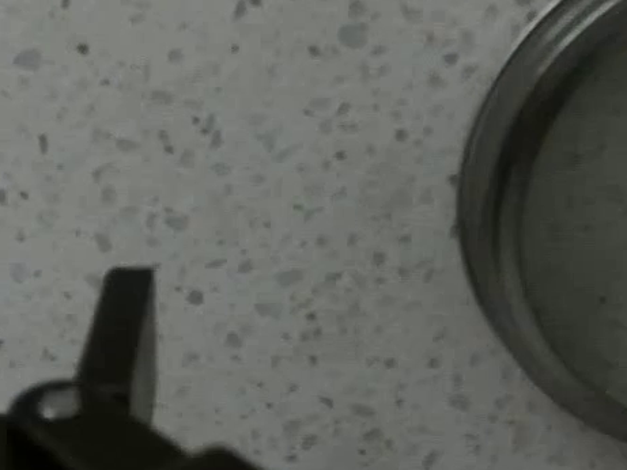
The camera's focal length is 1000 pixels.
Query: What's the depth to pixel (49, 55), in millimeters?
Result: 162
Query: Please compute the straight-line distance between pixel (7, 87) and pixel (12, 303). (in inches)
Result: 1.6
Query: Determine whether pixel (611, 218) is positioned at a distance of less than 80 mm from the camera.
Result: No.
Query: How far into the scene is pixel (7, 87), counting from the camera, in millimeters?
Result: 164
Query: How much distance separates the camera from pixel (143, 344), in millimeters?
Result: 135
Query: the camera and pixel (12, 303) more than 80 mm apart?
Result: Yes.
